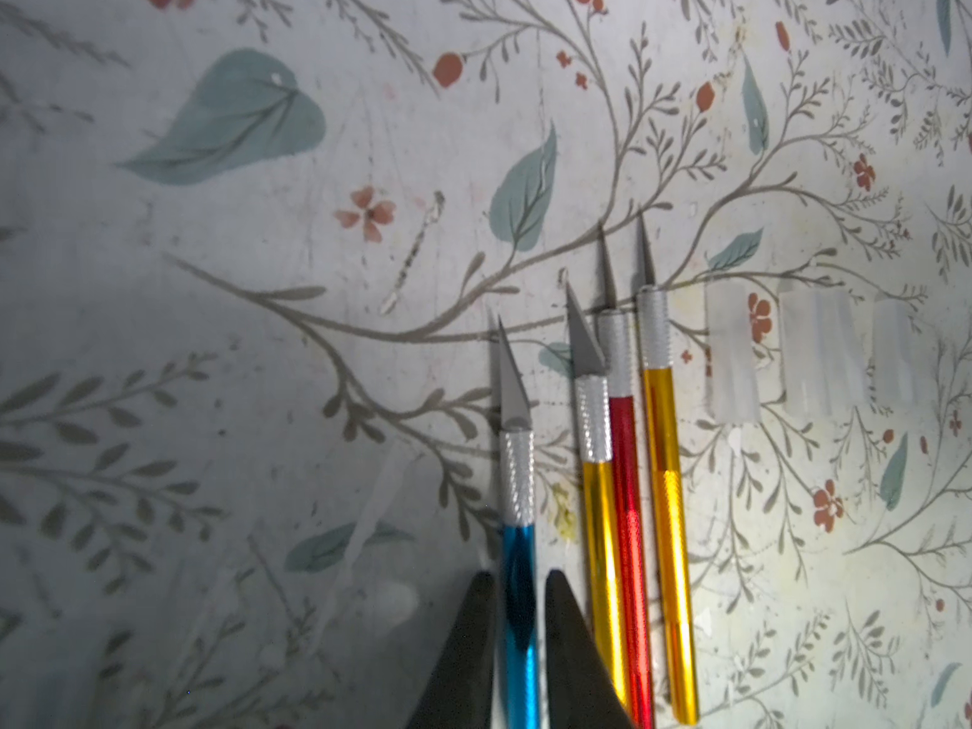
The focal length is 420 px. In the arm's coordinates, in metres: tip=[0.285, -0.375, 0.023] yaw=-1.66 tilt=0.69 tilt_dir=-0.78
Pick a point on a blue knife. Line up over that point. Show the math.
Blue knife: pixel (516, 537)
Going straight down, the gripper lands at: (514, 591)
Offset right in the image: about 0.000 m
Offset up in the image: about 0.012 m
Image right, in the arm's axes = (cos(yaw), sin(yaw)) = (cos(-1.66), sin(-1.66)) = (-0.089, -0.996)
Image up, in the arm's axes = (-sin(yaw), cos(yaw)) = (0.996, -0.089)
Move = offset right * image right + offset up * image up = 0.000 * (-0.089, -0.996) + 0.012 * (0.996, -0.089) = (0.012, -0.001) m
Goal = tip + move = (0.285, -0.375) + (0.012, -0.001) = (0.297, -0.376) m
Length of the move = sqrt(0.012^2 + (-0.001)^2) = 0.012 m
Lined up already (within 0.02 m)? 0.012 < 0.02, so yes
